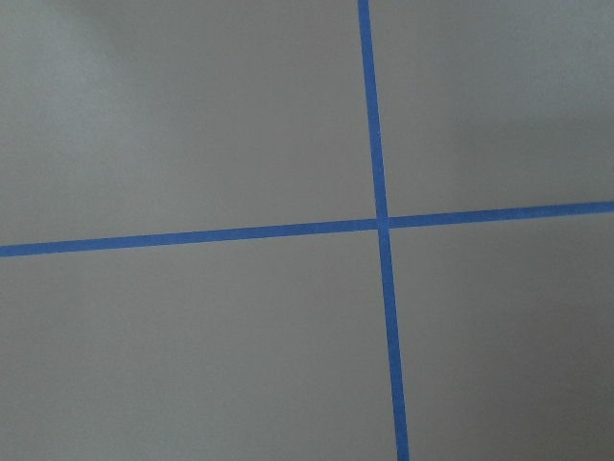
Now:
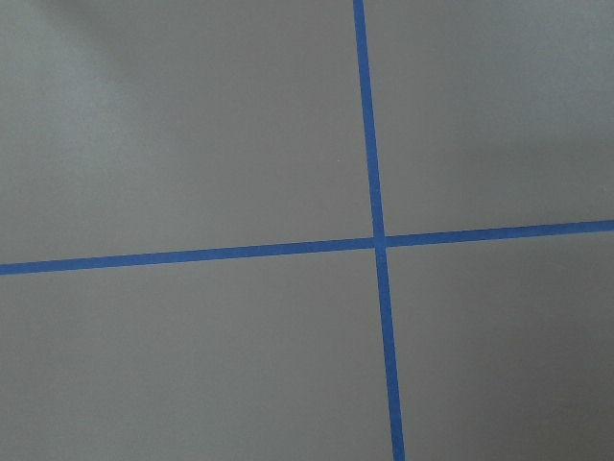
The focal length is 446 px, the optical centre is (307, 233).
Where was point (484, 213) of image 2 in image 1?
[490, 193]
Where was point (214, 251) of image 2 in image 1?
[211, 232]
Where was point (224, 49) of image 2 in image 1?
[220, 22]
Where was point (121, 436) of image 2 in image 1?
[117, 423]
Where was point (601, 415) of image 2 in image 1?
[608, 400]
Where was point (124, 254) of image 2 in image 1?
[118, 236]
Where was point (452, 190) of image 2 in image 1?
[458, 170]
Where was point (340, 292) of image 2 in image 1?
[341, 275]
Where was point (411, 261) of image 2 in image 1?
[415, 243]
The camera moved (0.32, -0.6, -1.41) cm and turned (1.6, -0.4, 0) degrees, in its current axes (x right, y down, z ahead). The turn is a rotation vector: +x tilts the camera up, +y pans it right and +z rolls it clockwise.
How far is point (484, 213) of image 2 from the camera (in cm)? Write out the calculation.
Same point in image 1: (490, 193)
Lens distortion: small
Corrected for the turn = (490, 193) rotated by (-1.6, 0.4, 0) degrees = (493, 205)
Parallax in x = 493 - 484 = 9 px, too small to triangulate
Depth ≈ 40.9 cm
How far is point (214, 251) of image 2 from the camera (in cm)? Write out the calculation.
Same point in image 1: (211, 232)
Lens distortion: small
Corrected for the turn = (211, 232) rotated by (-1.6, 0.4, 0) degrees = (214, 244)
Parallax in y = 244 - 251 = -7 px, too small to triangulate
Depth ≈ 41.6 cm
